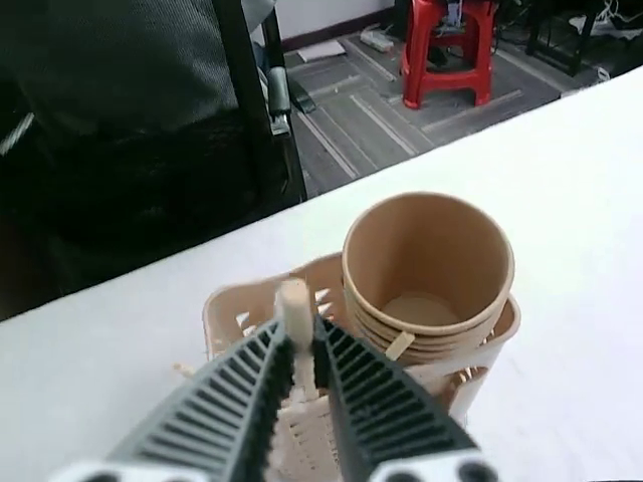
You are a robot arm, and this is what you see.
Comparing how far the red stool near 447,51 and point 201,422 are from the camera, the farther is the red stool near 447,51.
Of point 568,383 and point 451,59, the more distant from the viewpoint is point 451,59.
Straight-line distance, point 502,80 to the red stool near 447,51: 0.25 metres.
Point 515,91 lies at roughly 1.78 metres from the camera.
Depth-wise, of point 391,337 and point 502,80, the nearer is point 391,337.
